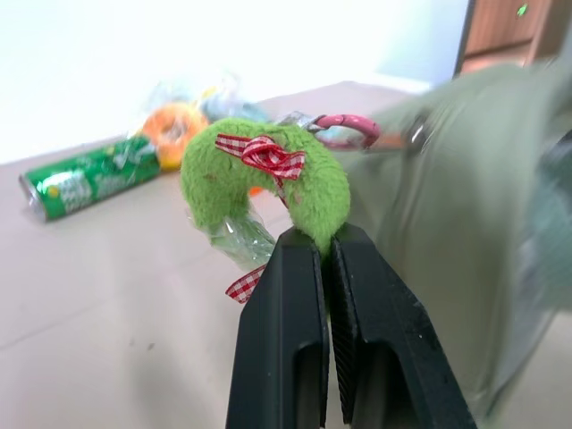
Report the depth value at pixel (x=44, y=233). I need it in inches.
14.0
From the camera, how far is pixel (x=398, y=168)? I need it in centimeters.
10.1
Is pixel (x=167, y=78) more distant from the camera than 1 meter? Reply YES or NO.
NO.
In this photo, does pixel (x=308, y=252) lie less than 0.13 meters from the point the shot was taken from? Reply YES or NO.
YES.
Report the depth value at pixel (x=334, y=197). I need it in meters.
0.084
